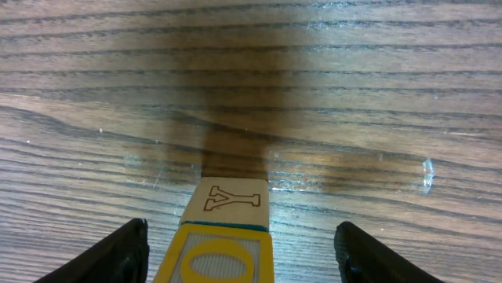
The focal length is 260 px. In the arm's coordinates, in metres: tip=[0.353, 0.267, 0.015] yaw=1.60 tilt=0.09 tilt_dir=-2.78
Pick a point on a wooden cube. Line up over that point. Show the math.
Wooden cube: at (229, 200)
Going straight down, the gripper lands at: (250, 202)
Gap right in the image ≈ -0.008 m
Gap up in the image ≈ 0.012 m
Image right, in the arm's axes = (cos(yaw), sin(yaw)) = (cos(1.60), sin(1.60)) = (-0.029, 1.000)
Image up, in the arm's axes = (-sin(yaw), cos(yaw)) = (-1.000, -0.029)
Move = gap right × image right + gap up × image up = -0.008 × (-0.029, 1.000) + 0.012 × (-1.000, -0.029) = (-0.012, -0.008) m
Goal = tip + move = (0.353, 0.267) + (-0.012, -0.008) = (0.341, 0.259) m
Distance to move = √((-0.012)² + (-0.008)²) = 0.014 m
Lined up already (within 0.02 m)? 0.014 < 0.02, so yes
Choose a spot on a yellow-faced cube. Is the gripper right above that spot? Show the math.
Yellow-faced cube: at (215, 254)
Going straight down, the gripper lands at: (250, 202)
Gap right in the image ≈ -0.009 m
Gap up in the image ≈ 0.010 m, ignoring height (the point only appears below the landing spot because of the viewpoint)
Image right, in the arm's axes = (cos(yaw), sin(yaw)) = (cos(1.60), sin(1.60)) = (-0.029, 1.000)
Image up, in the arm's axes = (-sin(yaw), cos(yaw)) = (-1.000, -0.029)
Move = gap right × image right + gap up × image up = -0.009 × (-0.029, 1.000) + 0.010 × (-1.000, -0.029) = (-0.010, -0.009) m
Goal = tip + move = (0.353, 0.267) + (-0.010, -0.009) = (0.343, 0.258) m
Distance to move = √((-0.010)² + (-0.009)²) = 0.013 m
Lined up (within 0.02 m)? 0.013 < 0.02, so yes
